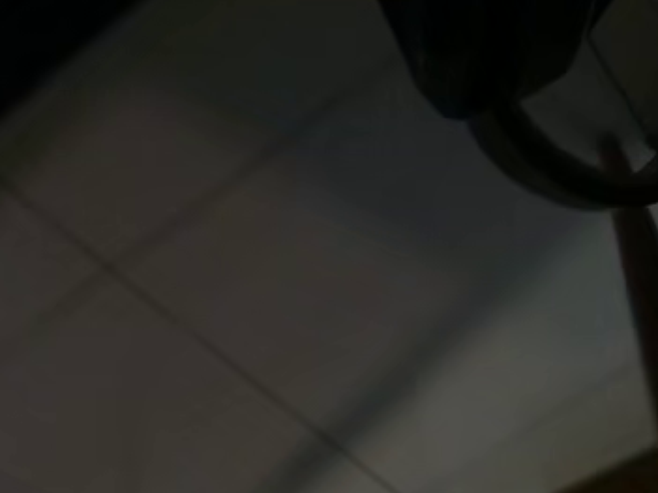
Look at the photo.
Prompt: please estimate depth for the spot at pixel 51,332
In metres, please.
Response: 1.000

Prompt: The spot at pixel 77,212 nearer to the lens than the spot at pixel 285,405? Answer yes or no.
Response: yes

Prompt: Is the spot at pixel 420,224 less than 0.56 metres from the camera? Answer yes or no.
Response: no

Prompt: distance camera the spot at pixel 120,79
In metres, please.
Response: 0.820

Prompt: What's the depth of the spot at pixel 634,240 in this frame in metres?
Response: 0.650

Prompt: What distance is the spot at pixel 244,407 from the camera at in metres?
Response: 1.087

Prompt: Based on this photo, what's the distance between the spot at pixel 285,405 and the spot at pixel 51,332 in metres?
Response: 0.326

